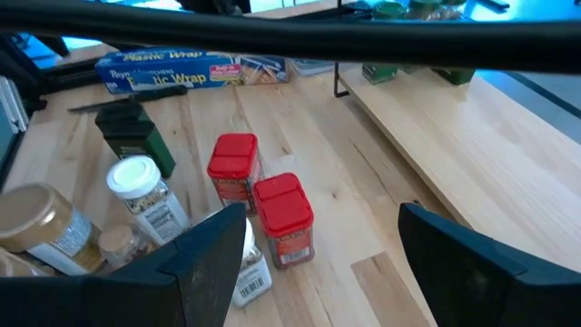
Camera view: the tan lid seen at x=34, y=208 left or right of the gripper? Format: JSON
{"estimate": "left"}
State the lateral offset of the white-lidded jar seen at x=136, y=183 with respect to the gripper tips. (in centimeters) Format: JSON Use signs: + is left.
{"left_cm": 15.8}
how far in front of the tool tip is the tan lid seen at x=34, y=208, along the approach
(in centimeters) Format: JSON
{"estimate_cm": 12.5}
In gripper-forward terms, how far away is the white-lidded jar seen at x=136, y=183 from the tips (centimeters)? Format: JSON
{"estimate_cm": 15.1}
